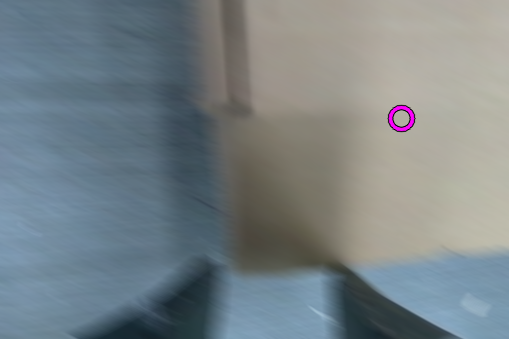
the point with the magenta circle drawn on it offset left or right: Right 3.9 centimeters.
